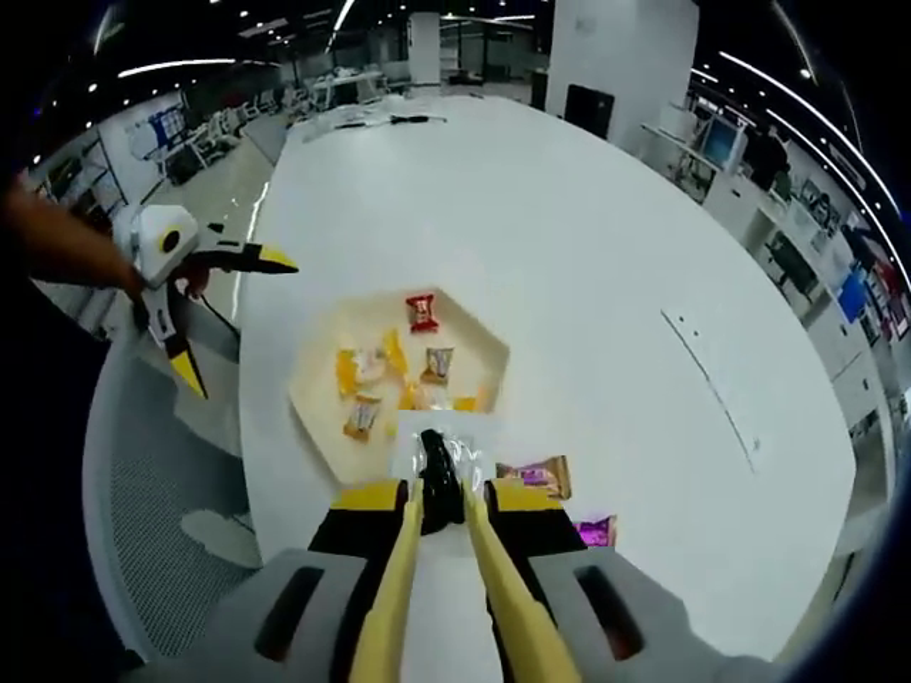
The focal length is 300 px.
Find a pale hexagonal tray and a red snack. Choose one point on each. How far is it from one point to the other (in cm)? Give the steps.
Pale hexagonal tray: at (356, 323), depth ≈ 33.4 cm
Red snack: at (422, 320), depth ≈ 32.6 cm
Gap across the image ≈ 7.7 cm
Depth gap = 33.4 - 32.6 = 0.8 cm
Total distance = √(gap across the image² + depth gap²) = √(7.7² + 0.8²) = 7.7 cm
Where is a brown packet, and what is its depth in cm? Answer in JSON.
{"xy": [548, 475], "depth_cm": 23.5}
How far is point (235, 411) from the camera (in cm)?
29.2
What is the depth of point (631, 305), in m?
0.372
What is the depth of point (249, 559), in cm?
19.2
